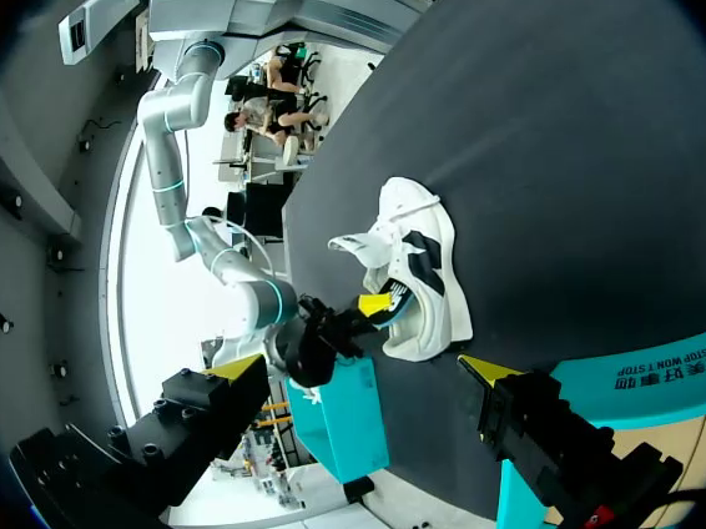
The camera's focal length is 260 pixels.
I need to know which is nearer the camera, the spot at (530,197) or the spot at (268,126).
Answer:
The spot at (530,197)
I need to know which is nearer the camera, the spot at (470,51) or the spot at (266,177).
Answer:
The spot at (470,51)
I need to know which is nearer the camera, the spot at (198,160) or the spot at (285,422).
Answer:
The spot at (285,422)
what depth is the spot at (504,327) at
Answer in feet.
Answer:
1.0 feet
how far between the spot at (530,197) and the spot at (504,327)
Answer in feet.
Answer:
0.5 feet
How far off is the spot at (198,160) from the spot at (470,51), in feet?
Answer:
12.9 feet
Estimate the true distance between the spot at (285,422) and the spot at (268,126). Answer in feet.
Answer:
11.4 feet
